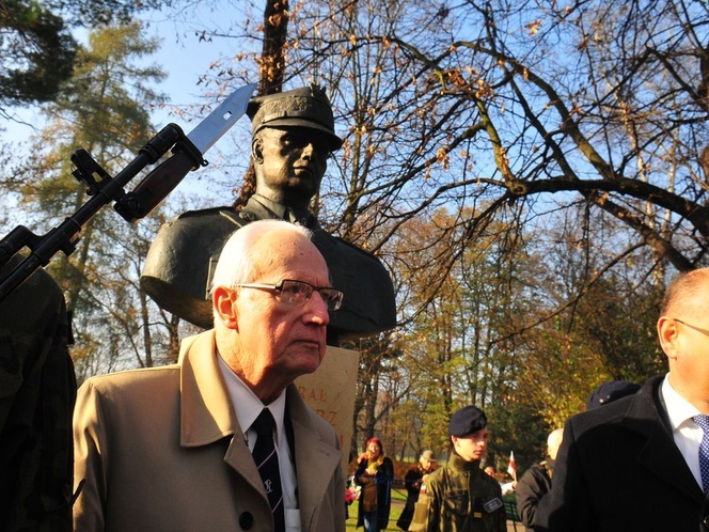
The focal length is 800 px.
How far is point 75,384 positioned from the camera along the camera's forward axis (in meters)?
1.62

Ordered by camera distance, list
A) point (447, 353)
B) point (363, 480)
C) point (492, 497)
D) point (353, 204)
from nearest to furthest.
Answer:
point (492, 497), point (353, 204), point (363, 480), point (447, 353)

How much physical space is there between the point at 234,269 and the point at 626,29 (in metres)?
8.03

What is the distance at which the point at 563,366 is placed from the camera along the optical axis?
17.0 m

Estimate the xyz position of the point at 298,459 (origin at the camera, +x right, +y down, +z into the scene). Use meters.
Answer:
(-0.15, 0.53, 2.21)

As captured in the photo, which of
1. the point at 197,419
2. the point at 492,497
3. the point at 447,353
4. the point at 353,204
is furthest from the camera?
the point at 447,353

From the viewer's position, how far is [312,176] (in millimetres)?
4141

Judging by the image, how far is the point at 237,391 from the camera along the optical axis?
222cm

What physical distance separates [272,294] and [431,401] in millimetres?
31782

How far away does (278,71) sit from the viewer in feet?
28.5

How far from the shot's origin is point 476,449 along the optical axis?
20.5ft

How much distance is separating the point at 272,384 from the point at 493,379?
92.2ft

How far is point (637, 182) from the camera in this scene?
345 inches

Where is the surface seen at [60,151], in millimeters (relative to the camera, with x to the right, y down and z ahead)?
(-8441, -3293, 23015)

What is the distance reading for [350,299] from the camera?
4.06 m

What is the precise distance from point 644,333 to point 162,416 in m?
13.7

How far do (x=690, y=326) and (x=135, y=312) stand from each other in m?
23.2

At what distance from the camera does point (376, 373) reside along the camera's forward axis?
14242mm

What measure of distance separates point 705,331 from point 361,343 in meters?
10.8

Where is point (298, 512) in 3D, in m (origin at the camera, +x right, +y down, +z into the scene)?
(-0.15, 0.65, 2.10)

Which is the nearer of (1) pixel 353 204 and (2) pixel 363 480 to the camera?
(1) pixel 353 204

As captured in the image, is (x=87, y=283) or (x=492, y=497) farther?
(x=87, y=283)

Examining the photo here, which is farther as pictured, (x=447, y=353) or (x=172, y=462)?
(x=447, y=353)
